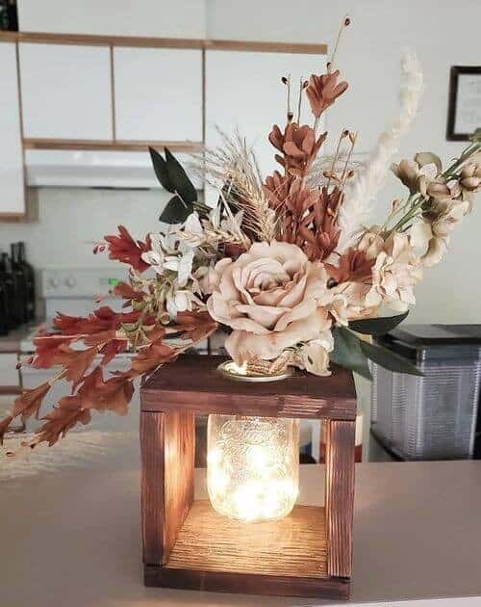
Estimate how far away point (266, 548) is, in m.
0.644
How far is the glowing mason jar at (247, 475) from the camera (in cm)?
69.9
